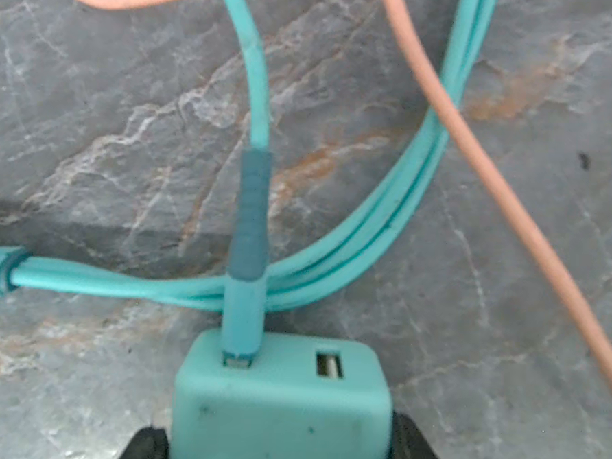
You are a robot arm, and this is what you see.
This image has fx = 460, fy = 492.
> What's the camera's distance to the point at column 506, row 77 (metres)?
Roughly 0.104 metres
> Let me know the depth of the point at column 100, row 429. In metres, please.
Roughly 0.113 metres
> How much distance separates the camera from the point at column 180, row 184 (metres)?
Roughly 0.106 metres
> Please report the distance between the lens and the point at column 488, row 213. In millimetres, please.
Roughly 108 millimetres
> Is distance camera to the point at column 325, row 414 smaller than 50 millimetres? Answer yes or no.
No
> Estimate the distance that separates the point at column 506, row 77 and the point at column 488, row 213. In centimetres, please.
Roughly 2.9 centimetres
